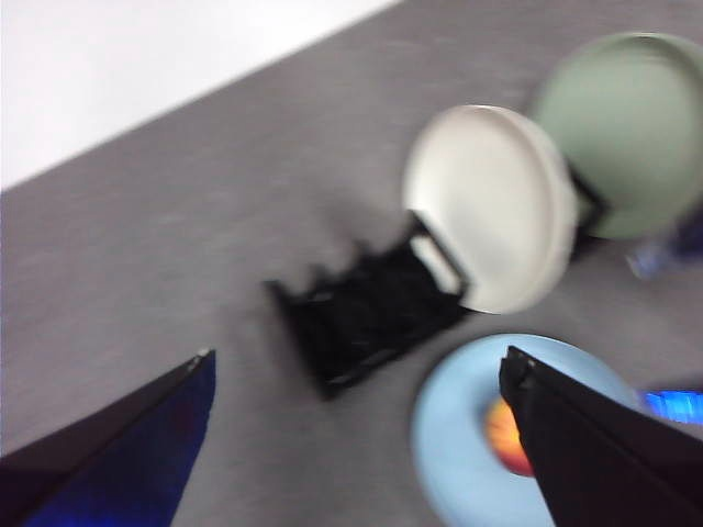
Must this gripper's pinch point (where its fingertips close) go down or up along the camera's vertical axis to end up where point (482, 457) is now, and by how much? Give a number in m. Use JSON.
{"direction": "down", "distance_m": 0.156}

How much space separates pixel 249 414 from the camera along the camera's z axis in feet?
1.733

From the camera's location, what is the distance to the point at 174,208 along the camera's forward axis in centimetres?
67.7

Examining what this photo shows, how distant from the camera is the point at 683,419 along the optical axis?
46.6cm

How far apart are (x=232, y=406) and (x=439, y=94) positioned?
0.498 m

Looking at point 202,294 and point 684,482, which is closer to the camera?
point 684,482

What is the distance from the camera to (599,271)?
0.550 meters

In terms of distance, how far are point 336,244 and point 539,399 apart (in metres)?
0.514

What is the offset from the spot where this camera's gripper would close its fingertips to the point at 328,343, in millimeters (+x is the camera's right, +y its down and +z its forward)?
(-33, 58, 400)

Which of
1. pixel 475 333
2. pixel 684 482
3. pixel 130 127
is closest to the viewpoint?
pixel 684 482

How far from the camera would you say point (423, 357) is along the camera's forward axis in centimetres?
53.3

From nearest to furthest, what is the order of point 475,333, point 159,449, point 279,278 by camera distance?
1. point 159,449
2. point 475,333
3. point 279,278

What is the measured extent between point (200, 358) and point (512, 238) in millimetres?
407

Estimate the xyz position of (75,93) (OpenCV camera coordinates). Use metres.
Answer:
(-0.395, -0.237, 0.696)

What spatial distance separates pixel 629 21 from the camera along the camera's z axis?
0.721 meters

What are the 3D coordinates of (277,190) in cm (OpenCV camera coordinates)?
(-11.1, -9.9, 67.0)

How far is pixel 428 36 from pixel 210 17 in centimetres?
32.5

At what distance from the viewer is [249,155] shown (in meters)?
0.708

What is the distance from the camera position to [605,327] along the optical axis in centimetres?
52.0

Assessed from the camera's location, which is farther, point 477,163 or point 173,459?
point 477,163

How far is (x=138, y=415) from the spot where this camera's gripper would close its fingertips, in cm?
5.6

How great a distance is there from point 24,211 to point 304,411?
518mm

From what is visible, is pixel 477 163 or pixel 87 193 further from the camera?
pixel 87 193

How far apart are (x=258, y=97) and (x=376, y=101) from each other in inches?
7.27

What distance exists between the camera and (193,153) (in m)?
0.725

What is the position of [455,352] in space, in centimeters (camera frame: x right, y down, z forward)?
(10.1, 9.4, 53.0)

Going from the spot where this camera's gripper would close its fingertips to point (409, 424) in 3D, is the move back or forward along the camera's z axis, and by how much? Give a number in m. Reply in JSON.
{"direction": "forward", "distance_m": 0.369}
